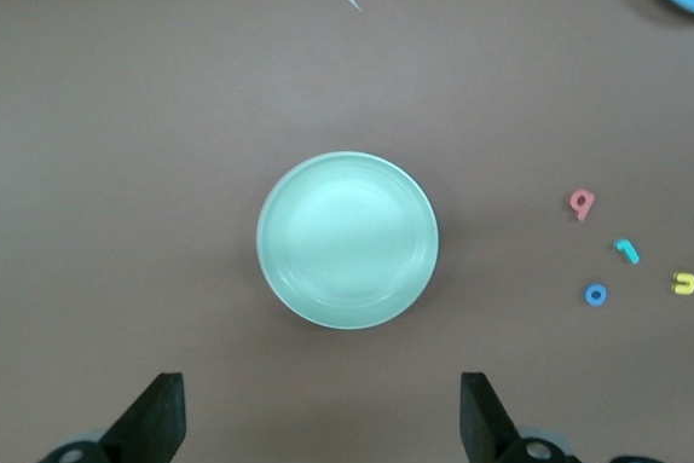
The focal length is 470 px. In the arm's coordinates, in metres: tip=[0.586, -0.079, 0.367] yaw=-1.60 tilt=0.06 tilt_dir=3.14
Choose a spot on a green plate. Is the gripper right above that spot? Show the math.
Green plate: at (347, 230)
Where the gripper would land: (343, 213)
Offset right in the picture ≈ 0.005 m
Offset up in the picture ≈ -0.019 m
Picture right, in the arm's axes = (cos(yaw), sin(yaw)) = (cos(-1.60), sin(-1.60)) = (-0.029, -1.000)
Picture up, in the arm's axes = (-sin(yaw), cos(yaw)) = (1.000, -0.029)
Move = offset right * picture right + offset up * picture up = 0.005 * (-0.029, -1.000) + (-0.019) * (1.000, -0.029) = (-0.019, -0.004) m
Goal = tip + move = (0.586, -0.079) + (-0.019, -0.004) = (0.567, -0.083) m
Distance to move = sqrt((-0.019)^2 + (-0.004)^2) = 0.019 m
Lined up (within 0.02 m)? 0.019 < 0.02, so yes
